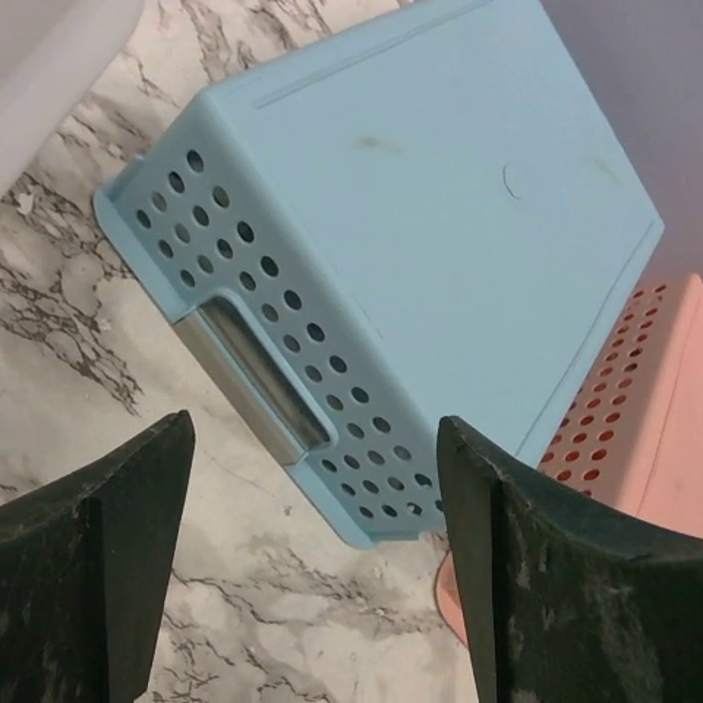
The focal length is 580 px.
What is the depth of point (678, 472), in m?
0.31
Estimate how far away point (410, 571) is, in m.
0.29
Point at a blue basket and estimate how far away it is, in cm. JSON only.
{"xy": [409, 211], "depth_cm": 22.5}
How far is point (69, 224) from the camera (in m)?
0.23
